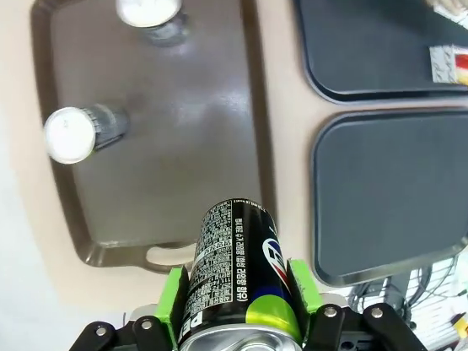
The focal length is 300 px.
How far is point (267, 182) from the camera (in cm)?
38.8
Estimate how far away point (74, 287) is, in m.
0.461
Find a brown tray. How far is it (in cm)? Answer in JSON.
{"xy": [194, 151], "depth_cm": 38.1}
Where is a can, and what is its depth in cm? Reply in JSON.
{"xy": [239, 335], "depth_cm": 9.5}
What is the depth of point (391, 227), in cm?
42.6
